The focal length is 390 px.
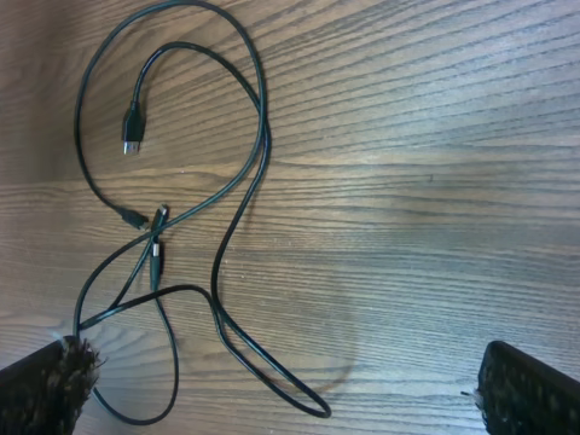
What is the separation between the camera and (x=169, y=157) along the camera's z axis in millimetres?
349

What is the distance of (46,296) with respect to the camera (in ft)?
1.522

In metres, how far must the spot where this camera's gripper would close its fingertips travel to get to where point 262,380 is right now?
0.278

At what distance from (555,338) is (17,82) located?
53.9cm

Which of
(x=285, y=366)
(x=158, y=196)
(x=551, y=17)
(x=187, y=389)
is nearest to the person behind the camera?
(x=551, y=17)

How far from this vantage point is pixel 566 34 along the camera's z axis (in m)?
0.217

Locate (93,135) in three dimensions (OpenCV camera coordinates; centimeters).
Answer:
(-19.3, -8.0, 38.4)

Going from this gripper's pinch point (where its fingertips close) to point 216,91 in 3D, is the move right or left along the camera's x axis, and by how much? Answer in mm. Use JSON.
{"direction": "left", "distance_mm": 59}

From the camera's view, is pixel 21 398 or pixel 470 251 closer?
pixel 21 398

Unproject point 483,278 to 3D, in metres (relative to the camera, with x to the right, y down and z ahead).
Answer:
(0.129, 0.040, 0.259)

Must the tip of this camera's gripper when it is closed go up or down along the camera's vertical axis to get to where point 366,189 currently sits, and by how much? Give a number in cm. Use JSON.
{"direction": "up", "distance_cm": 5.5}

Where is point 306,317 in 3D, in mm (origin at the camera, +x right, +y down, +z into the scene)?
(13, 81, 321)

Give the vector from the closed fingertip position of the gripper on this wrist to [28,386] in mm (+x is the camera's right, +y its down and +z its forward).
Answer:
(-50, -2, -21)

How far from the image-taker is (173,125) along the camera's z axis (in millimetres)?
341

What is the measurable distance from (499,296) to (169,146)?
285 millimetres

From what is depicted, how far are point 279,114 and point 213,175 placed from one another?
0.262ft

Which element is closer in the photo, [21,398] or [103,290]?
[21,398]

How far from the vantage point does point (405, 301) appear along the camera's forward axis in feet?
0.932

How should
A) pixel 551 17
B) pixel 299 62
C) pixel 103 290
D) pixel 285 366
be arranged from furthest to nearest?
1. pixel 103 290
2. pixel 285 366
3. pixel 299 62
4. pixel 551 17

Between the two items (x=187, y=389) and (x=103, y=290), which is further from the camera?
(x=103, y=290)

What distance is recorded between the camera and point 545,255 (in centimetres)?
24.2

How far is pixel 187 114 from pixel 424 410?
0.302 m

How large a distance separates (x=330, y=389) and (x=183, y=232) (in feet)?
0.613

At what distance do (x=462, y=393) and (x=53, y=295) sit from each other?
0.440 metres

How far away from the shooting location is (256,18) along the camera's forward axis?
292mm

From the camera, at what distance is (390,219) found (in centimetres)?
27.7

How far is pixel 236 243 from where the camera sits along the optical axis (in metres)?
0.336
